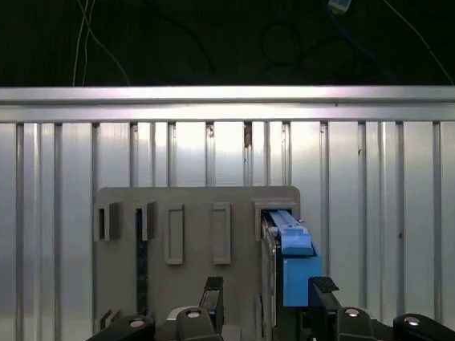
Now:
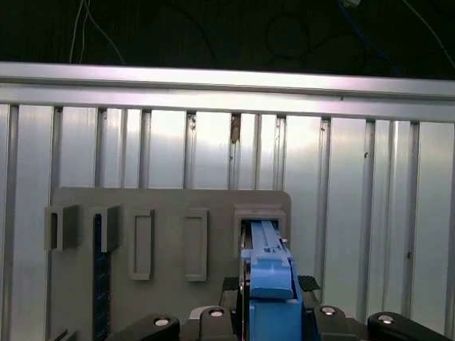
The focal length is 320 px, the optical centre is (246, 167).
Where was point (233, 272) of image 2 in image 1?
[254, 255]
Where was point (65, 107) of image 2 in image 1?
[101, 123]
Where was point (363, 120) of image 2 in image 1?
[356, 122]
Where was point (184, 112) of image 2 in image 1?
[203, 123]
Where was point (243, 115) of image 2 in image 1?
[254, 123]
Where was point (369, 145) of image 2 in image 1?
[362, 143]
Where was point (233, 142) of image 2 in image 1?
[246, 146]
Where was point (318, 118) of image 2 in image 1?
[318, 122]
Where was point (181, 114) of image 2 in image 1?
[201, 124]
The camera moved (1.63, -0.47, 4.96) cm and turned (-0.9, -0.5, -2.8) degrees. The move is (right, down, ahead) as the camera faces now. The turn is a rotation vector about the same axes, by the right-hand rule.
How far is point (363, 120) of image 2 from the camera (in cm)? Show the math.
Match in image 1: (356, 122)
Lens distortion: small
With the camera's turn undone = (356, 122) rotated by (0.9, 0.5, 2.8) degrees = (362, 122)
Disparity in y = 122 − 120 = 2 px, too small to triangulate
Depth ≈ 28.2 cm
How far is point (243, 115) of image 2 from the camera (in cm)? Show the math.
Match in image 1: (254, 123)
Lens distortion: small
With the camera's turn undone = (254, 123) rotated by (0.9, 0.5, 2.8) degrees = (259, 118)
Disparity in x = 259 − 243 = 16 px
Pixels from centre = 259 − 246 = 13 px
Depth = (focal length × move right − pixels from centre × move ahead) / disparity = (320 × 1.63 − 13 × 4.96) / 16 = (521.6 − 64.48) / 16 = 457.12 / 16 = 28.6 cm
